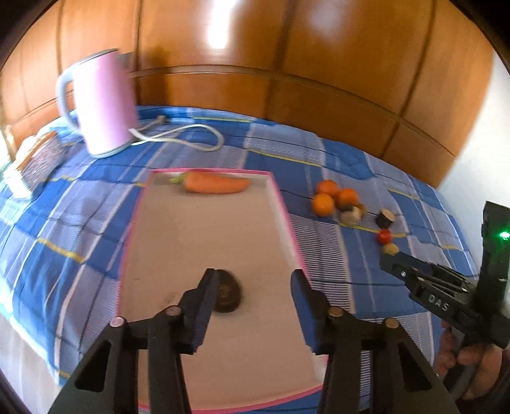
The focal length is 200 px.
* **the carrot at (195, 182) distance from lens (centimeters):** 27
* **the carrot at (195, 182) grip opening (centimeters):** 3
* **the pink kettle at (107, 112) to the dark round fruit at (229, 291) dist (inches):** 16
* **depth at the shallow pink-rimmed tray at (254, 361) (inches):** 6
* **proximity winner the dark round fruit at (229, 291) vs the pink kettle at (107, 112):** dark round fruit
